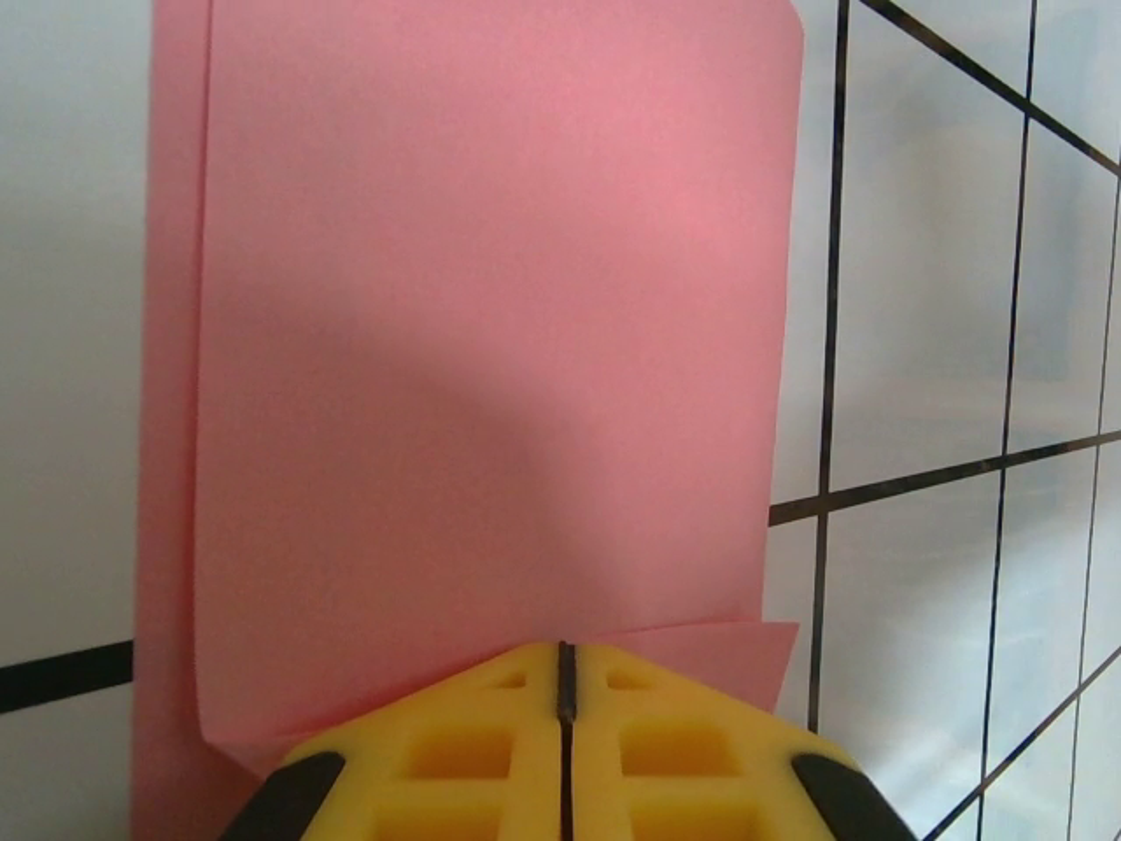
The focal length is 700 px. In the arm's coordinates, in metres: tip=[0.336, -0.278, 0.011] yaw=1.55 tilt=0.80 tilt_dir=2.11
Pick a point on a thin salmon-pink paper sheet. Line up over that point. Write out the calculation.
Thin salmon-pink paper sheet: at (473, 235)
Going straight down, the gripper lands at: (553, 669)
Error right in the picture ≈ -0.013 m
Error up in the picture ≈ 0.057 m
Picture right, in the arm's axes = (cos(yaw), sin(yaw)) = (cos(1.55), sin(1.55)) = (0.021, 1.000)
Picture up, in the arm's axes = (-sin(yaw), cos(yaw)) = (-1.000, 0.021)
Move = error right × picture right + error up × picture up = -0.013 × (0.021, 1.000) + 0.057 × (-1.000, 0.021) = (-0.057, -0.012) m
New position = tip + move = (0.336, -0.278) + (-0.057, -0.012) = (0.279, -0.290) m
Length of the move = √((-0.057)² + (-0.012)²) = 0.058 m
Lined up before the move (within 0.02 m)? 0.058 ≥ 0.02, so no
